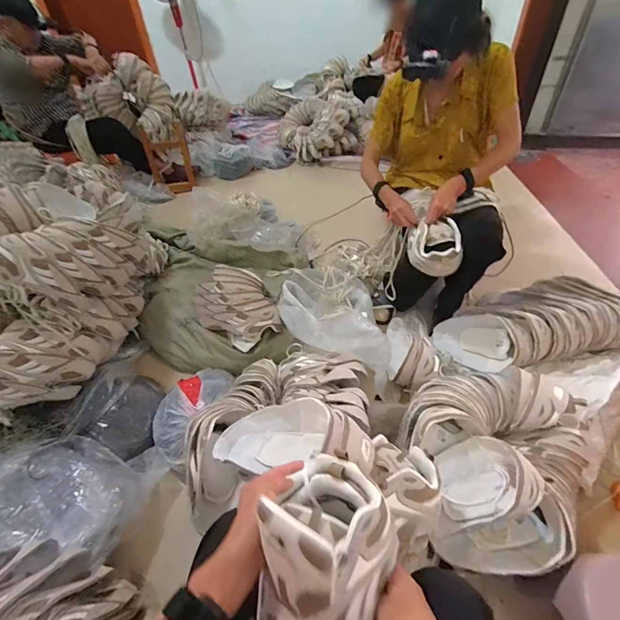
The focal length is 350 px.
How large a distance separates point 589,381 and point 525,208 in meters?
1.22

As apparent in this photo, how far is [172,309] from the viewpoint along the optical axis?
1270 mm

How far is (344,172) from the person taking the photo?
2.28 metres

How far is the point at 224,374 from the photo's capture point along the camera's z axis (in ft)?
3.48

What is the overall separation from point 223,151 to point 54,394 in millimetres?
1969

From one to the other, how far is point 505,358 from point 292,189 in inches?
67.17

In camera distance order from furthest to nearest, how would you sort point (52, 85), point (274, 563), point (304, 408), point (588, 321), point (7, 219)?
point (52, 85), point (7, 219), point (588, 321), point (304, 408), point (274, 563)

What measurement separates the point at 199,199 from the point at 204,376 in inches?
33.65

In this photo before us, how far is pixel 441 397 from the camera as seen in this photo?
2.581 feet

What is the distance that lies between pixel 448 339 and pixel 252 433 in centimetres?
73.4

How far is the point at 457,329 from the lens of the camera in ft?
3.59

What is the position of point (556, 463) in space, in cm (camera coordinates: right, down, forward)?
(52.5, 32.6, 75.2)

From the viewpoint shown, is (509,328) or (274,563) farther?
(509,328)

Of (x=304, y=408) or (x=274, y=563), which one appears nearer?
(x=274, y=563)

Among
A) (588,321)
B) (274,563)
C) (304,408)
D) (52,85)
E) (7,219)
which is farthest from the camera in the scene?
(52,85)

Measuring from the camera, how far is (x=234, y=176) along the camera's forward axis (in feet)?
7.96

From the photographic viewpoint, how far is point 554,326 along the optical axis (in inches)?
36.91

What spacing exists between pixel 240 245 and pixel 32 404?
0.88 meters

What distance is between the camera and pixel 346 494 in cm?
43.2

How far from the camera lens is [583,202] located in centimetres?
202.4

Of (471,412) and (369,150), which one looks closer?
(471,412)

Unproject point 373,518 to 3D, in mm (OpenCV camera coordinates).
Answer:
(69, 227, 383)

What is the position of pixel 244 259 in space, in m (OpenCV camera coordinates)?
(-0.275, -0.214, 1.483)
